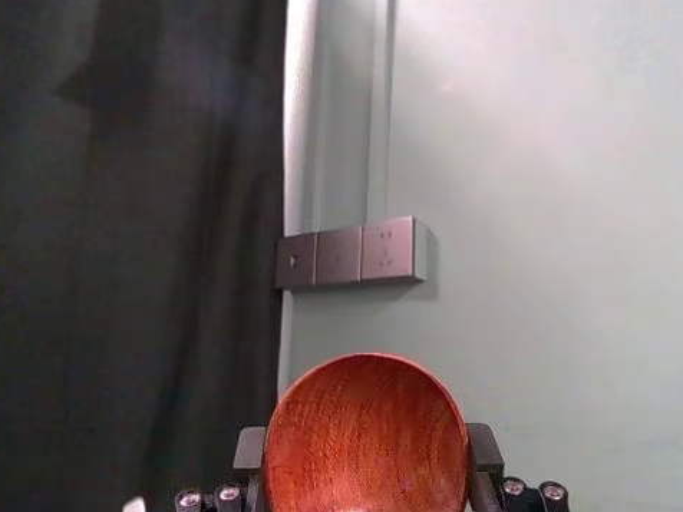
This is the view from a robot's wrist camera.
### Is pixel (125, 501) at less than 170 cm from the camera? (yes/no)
Yes.

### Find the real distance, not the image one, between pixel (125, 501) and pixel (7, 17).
~70.1 cm.

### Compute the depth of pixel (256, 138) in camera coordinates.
~100.0 cm.

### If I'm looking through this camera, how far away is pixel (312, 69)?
~105.2 cm.

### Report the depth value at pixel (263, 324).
~92.8 cm.

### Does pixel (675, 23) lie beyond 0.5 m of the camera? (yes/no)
Yes.

